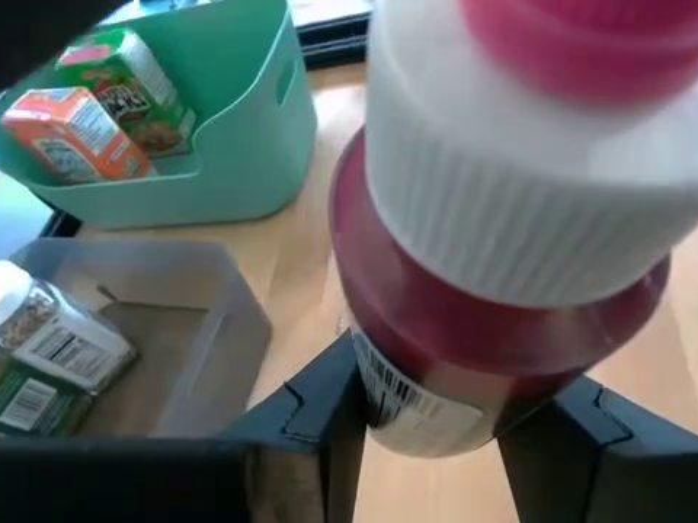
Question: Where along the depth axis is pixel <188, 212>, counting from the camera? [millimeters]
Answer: 422

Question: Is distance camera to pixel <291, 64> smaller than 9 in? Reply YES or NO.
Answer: NO

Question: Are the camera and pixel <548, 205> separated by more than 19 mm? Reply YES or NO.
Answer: YES

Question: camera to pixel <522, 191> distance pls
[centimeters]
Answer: 3

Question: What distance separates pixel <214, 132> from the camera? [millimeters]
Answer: 336

